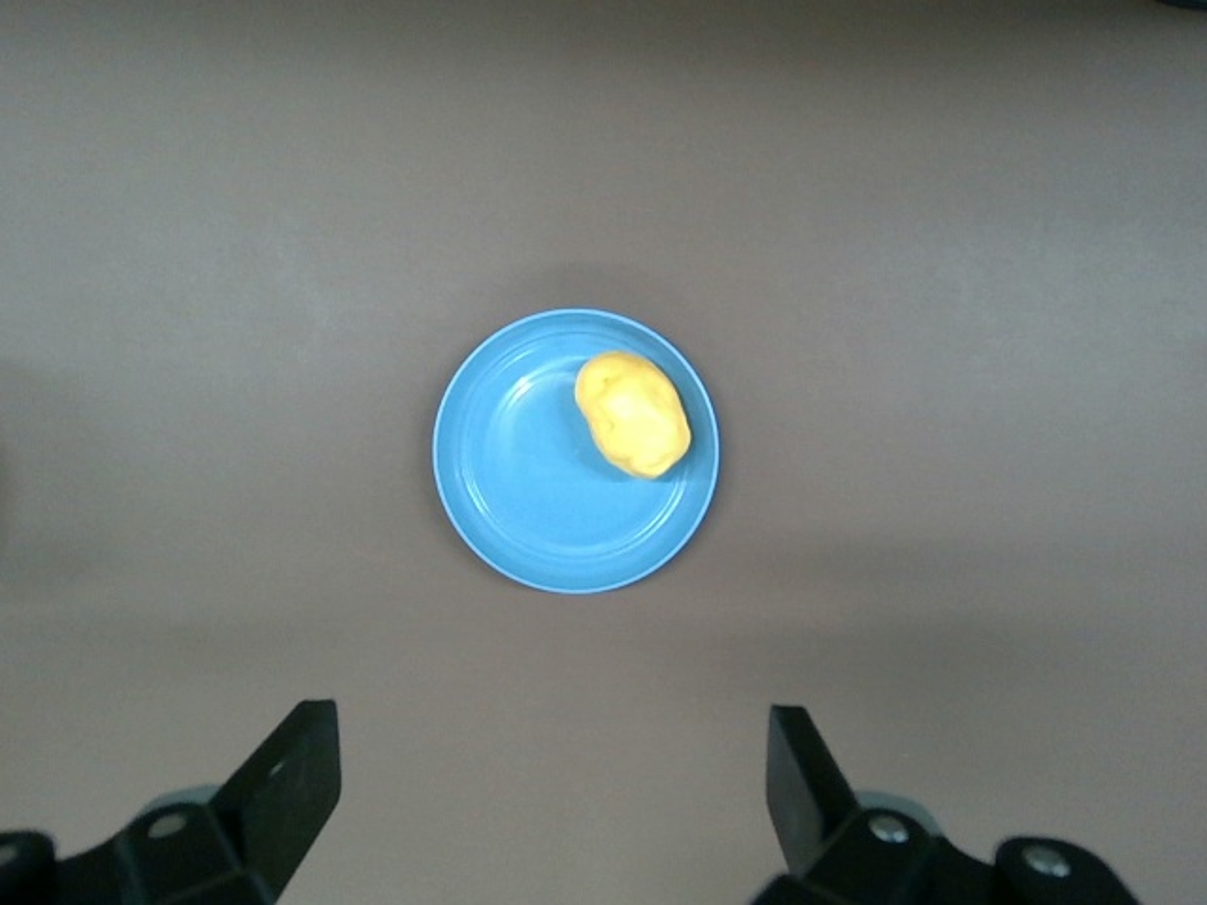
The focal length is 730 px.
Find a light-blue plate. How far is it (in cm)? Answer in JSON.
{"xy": [538, 504], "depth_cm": 51.9}
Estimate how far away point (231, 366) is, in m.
0.518
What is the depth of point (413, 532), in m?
0.528
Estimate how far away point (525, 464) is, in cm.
51.7
